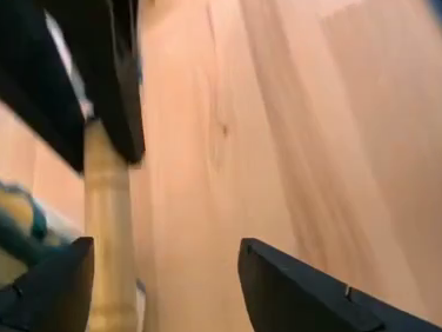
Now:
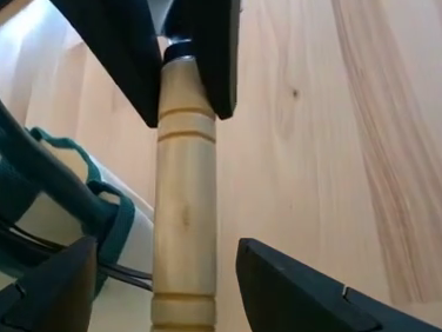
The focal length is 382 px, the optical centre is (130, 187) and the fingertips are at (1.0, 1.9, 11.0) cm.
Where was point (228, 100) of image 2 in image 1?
[135, 154]
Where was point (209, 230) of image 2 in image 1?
[129, 261]
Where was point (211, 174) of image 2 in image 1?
[125, 217]
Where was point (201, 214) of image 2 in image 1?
[119, 249]
